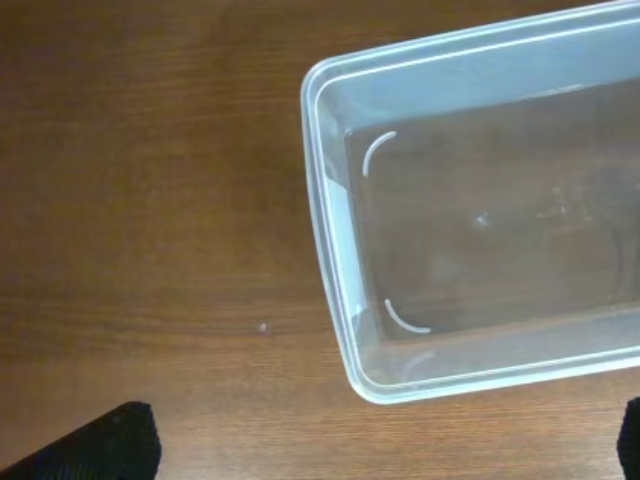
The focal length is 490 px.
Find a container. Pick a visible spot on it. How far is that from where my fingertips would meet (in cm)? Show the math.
Where the fingertips would meet: pixel (388, 426), depth ≈ 9.5 cm
Container: pixel (590, 183), depth ≈ 35.3 cm
Forward = object depth − fingertip depth = 35.3 − 9.5 = 25.8 cm
Right of the fingertips ≈ 14.3 cm
Down from the fingertips ≈ -8.4 cm
Distance = √(forward² + right² + down²) = √(25.8² + 14.3² + (-8.4)²) = 30.7 cm
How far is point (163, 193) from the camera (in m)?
0.368
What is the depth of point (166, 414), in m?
0.365
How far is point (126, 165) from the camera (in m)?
0.371
